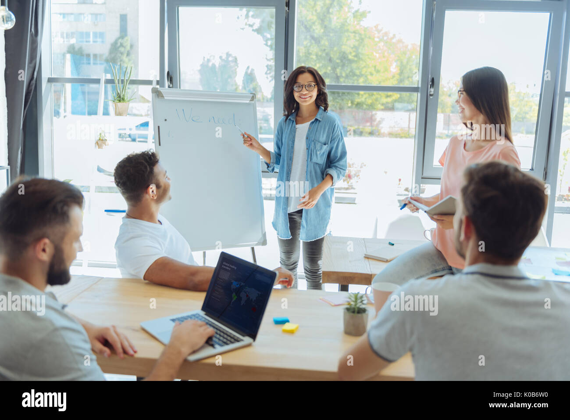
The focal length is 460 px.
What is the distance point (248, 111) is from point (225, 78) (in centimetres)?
82

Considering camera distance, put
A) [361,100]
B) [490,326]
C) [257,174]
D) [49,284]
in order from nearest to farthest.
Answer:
[490,326], [49,284], [257,174], [361,100]

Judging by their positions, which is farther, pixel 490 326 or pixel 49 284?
pixel 49 284

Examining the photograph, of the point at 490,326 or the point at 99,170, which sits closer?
the point at 490,326

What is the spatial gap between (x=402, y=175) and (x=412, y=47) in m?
1.02

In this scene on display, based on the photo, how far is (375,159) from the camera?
386cm

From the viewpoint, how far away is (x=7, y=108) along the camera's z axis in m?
3.78

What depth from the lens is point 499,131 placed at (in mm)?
1855

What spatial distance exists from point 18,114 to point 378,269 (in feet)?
10.6

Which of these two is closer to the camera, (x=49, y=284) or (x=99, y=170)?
(x=49, y=284)

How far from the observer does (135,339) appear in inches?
52.1

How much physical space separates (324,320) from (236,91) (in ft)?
8.88

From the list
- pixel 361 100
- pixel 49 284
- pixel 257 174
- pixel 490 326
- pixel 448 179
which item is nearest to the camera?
pixel 490 326

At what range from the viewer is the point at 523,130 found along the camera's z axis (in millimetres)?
3656

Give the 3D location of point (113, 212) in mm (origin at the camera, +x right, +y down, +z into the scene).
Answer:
(-1410, 18, 3797)

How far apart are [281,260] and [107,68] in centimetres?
232

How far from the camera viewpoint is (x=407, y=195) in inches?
153

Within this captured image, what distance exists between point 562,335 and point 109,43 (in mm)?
4012

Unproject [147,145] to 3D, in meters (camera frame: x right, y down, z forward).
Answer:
(-1.18, -0.55, 3.96)

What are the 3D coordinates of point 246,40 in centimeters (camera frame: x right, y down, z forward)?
(-31, -137, 373)

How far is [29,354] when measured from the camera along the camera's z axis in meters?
1.01

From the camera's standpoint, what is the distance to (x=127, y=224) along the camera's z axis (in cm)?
183
